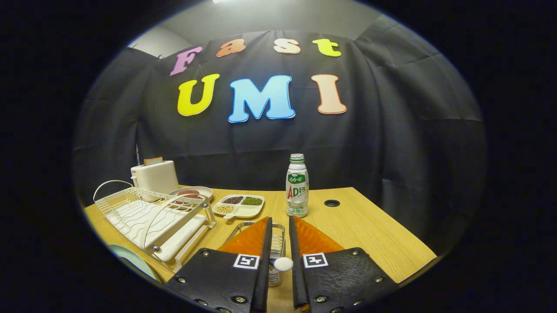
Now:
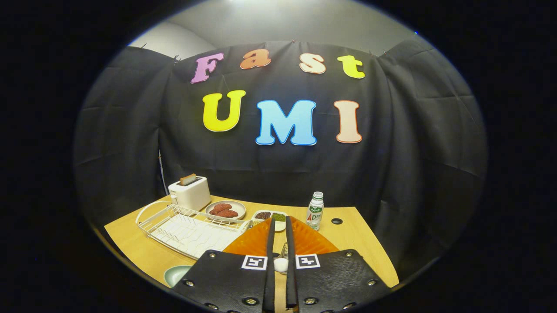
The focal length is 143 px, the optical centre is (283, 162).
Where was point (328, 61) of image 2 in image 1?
[303, 44]
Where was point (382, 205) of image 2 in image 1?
[386, 184]
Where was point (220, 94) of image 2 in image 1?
[195, 81]
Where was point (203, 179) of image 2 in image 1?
[169, 162]
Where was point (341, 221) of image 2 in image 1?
[338, 203]
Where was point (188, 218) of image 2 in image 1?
[146, 203]
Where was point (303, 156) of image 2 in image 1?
[281, 131]
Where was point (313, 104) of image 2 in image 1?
[288, 78]
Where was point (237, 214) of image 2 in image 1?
[201, 199]
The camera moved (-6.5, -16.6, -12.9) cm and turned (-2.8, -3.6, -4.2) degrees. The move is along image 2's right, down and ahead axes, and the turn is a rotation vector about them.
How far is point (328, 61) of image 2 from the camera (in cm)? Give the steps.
Match in image 1: (303, 44)
Lens distortion: too large to triangulate
Estimated depth ≈ 70.2 cm
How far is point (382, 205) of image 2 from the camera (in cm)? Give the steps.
Match in image 1: (386, 184)
Lens distortion: too large to triangulate
Estimated depth ≈ 72.5 cm
